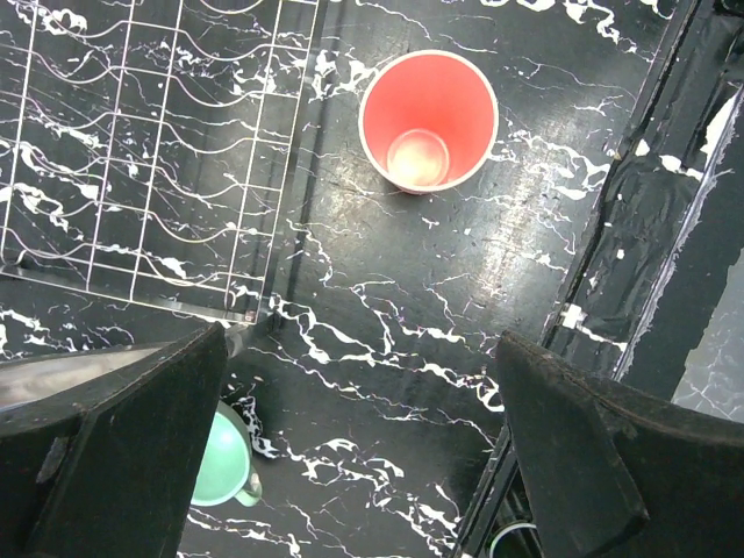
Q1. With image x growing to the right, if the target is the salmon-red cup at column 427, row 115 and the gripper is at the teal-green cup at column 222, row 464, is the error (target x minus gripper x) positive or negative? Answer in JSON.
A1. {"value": "positive"}

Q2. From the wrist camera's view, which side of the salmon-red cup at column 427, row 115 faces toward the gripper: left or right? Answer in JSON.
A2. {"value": "left"}

